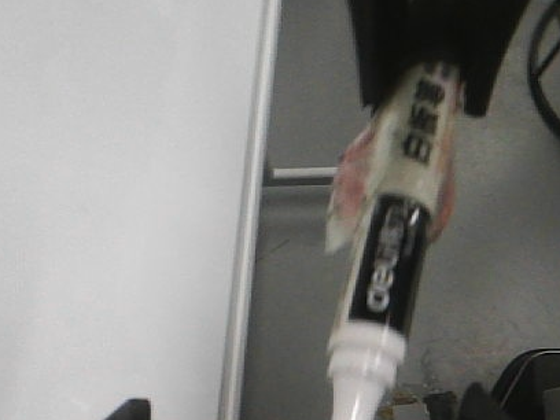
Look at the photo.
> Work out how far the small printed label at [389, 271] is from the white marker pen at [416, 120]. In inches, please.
It's about 1.5 inches.
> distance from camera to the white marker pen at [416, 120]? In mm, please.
About 147 millimetres from the camera.
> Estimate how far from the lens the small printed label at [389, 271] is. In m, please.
The camera is 0.131 metres from the small printed label at [389, 271].
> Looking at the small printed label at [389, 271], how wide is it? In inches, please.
The small printed label at [389, 271]: about 0.5 inches.
